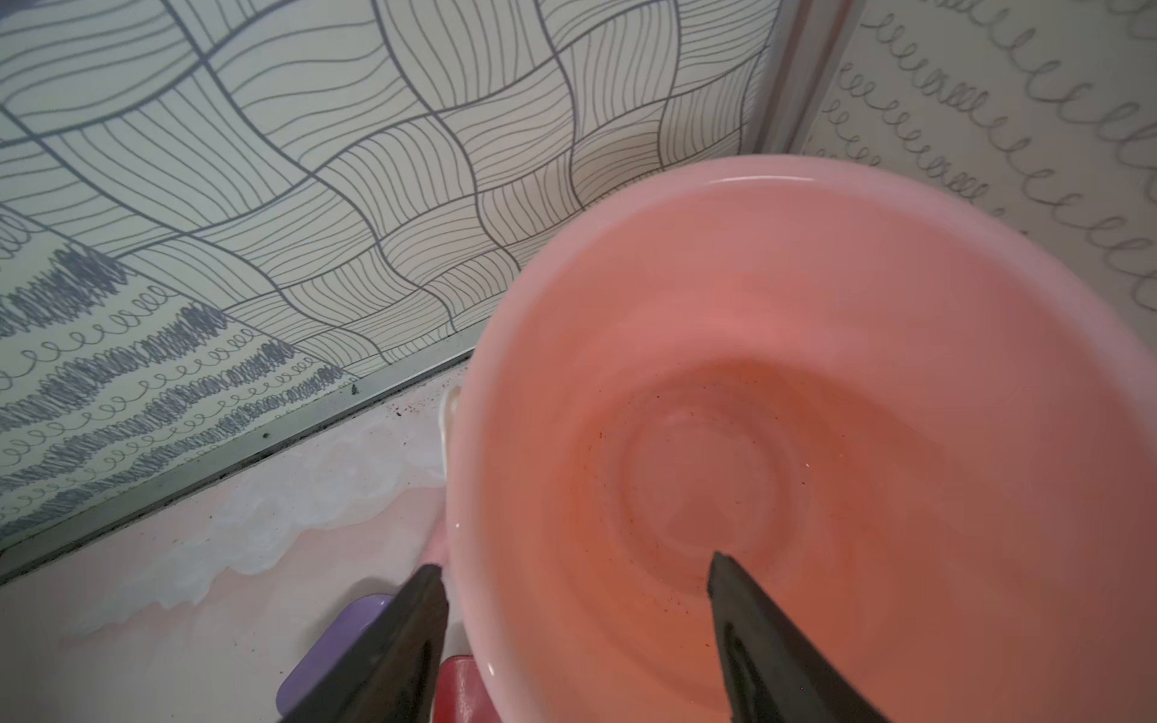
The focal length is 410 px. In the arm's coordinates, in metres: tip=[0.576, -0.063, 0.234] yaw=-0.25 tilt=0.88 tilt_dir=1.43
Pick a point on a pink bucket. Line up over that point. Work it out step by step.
Pink bucket: pixel (500, 350)
Where the gripper would land: (614, 557)
Error right in the picture ≈ -0.032 m
Error up in the picture ≈ 0.070 m
Picture right, in the arm's axes = (cos(yaw), sin(yaw)) = (cos(-0.25), sin(-0.25)) = (0.969, -0.247)
Picture up, in the arm's axes = (-sin(yaw), cos(yaw)) = (0.247, 0.969)
Move = error right × picture right + error up × picture up = -0.032 × (0.969, -0.247) + 0.070 × (0.247, 0.969) = (-0.014, 0.076) m
New position = tip + move = (0.576, -0.063) + (-0.014, 0.076) = (0.562, 0.013) m
Distance to move = √((-0.014)² + 0.076²) = 0.077 m
Lined up already (within 0.02 m)? 0.077 ≥ 0.02, so no
